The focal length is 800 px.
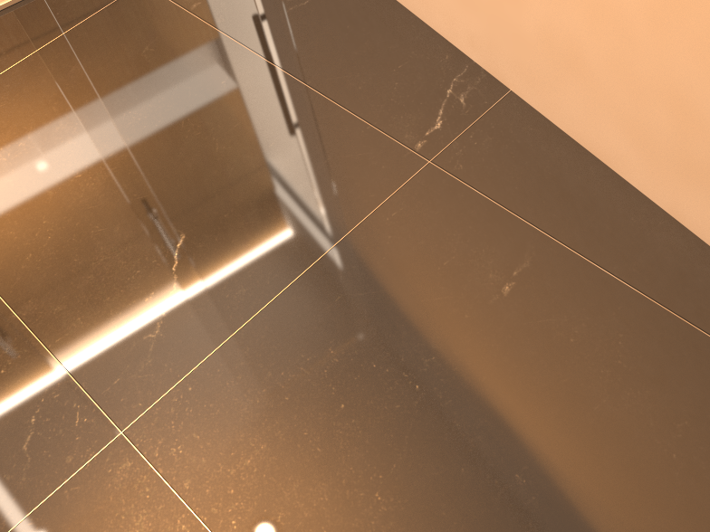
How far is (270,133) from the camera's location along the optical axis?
2254 mm

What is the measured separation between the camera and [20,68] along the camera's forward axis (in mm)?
2595

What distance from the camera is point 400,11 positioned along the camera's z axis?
8.12 ft

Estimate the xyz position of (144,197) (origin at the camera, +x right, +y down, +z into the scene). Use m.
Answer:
(-0.56, -0.18, 2.19)

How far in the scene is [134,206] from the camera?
7.13ft

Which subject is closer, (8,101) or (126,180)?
(126,180)

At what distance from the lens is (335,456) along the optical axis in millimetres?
1679

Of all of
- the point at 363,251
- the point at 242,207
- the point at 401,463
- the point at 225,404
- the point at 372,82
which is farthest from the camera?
the point at 372,82

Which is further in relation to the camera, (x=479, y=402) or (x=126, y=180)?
(x=126, y=180)

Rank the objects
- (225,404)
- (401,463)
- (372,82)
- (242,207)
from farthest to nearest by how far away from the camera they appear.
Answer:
1. (372,82)
2. (242,207)
3. (225,404)
4. (401,463)

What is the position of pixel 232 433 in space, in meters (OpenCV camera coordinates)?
(-0.26, 0.36, 1.75)

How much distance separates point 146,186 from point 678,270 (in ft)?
4.55

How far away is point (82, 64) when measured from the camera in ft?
8.40

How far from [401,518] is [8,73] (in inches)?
75.1

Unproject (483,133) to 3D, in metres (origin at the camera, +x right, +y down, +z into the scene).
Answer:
(0.34, -0.36, 2.13)

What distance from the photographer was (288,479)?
167 cm

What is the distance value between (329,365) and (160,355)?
0.40m

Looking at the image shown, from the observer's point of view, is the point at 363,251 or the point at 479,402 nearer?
the point at 479,402

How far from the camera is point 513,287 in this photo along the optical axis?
184cm

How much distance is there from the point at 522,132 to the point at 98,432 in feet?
4.19

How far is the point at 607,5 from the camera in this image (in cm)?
166

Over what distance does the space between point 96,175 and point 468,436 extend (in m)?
1.28

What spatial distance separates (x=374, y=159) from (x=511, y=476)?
3.04 ft
